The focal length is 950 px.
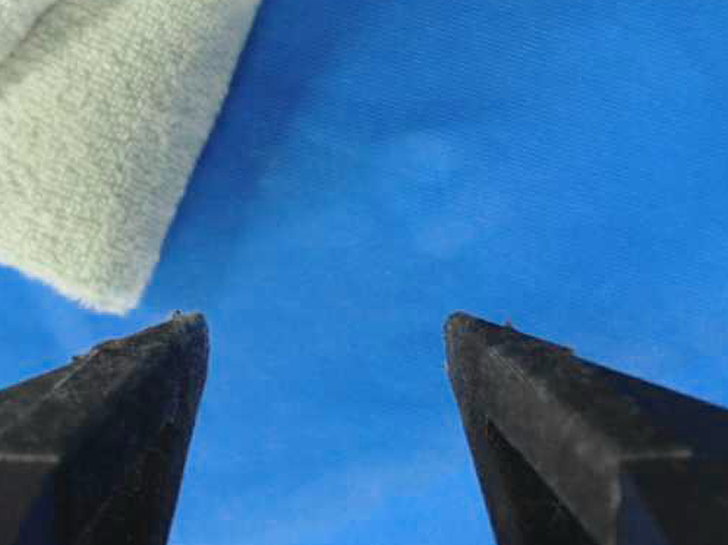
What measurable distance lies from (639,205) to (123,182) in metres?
0.16

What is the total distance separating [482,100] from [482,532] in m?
0.13

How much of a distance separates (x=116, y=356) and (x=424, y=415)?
7.34 inches

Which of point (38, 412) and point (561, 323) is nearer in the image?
point (38, 412)

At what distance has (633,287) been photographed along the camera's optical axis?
0.30m

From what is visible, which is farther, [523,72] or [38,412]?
[523,72]

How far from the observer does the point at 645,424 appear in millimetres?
101

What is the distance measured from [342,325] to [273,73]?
0.268 ft

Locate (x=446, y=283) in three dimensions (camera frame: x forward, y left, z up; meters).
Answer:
(0.297, -0.025, -0.003)

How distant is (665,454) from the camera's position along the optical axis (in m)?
0.09

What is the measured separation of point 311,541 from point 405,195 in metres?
0.11

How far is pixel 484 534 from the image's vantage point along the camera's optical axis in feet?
0.97

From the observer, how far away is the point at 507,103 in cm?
29.9

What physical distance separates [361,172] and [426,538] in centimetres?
11.6

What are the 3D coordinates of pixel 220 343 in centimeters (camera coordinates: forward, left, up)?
(29.7, 4.5, -2.2)

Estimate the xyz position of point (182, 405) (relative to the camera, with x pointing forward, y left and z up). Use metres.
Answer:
(0.133, 0.026, -0.019)

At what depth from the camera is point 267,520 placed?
0.29 meters

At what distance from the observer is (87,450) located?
89 millimetres

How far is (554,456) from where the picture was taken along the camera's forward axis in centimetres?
10.9

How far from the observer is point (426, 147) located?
29.8cm

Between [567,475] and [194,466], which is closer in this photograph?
[567,475]
